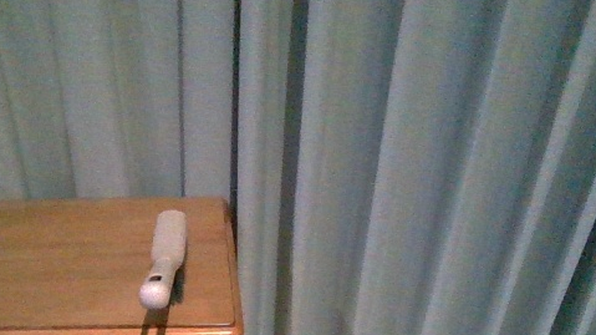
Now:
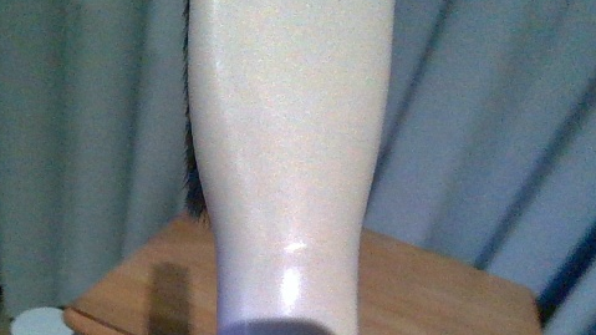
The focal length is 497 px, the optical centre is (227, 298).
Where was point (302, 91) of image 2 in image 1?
out of view
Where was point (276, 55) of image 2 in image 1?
out of view
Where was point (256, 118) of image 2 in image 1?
out of view
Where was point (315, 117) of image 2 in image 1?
out of view
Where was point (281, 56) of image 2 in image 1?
out of view
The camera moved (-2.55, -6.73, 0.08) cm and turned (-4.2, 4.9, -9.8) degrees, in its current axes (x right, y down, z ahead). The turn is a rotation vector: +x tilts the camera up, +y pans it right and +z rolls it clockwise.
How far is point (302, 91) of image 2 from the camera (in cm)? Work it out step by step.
Same point in image 1: out of view, so can't triangulate
Depth by eye ≈ 8.1 cm
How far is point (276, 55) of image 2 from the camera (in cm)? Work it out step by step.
Same point in image 1: out of view, so can't triangulate
Depth by eye ≈ 8.1 cm
